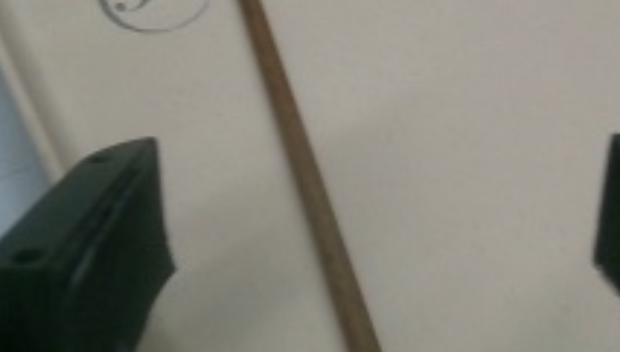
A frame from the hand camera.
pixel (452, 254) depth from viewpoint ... 15.8 cm
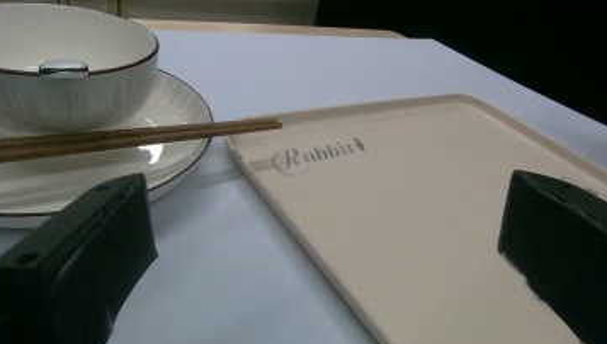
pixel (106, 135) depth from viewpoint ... 20.1 cm
